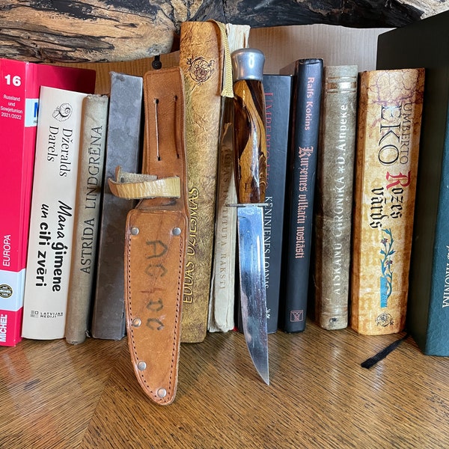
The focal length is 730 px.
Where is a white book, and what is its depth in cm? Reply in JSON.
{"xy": [53, 212], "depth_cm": 55.0}
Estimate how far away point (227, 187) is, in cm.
56.0
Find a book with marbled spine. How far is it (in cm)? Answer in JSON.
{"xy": [385, 197], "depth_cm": 56.7}
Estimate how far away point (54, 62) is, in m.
0.554
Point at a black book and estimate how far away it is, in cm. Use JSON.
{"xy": [301, 188], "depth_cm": 56.7}
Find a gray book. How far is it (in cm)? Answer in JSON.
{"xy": [116, 206], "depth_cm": 55.0}
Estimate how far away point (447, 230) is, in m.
0.543
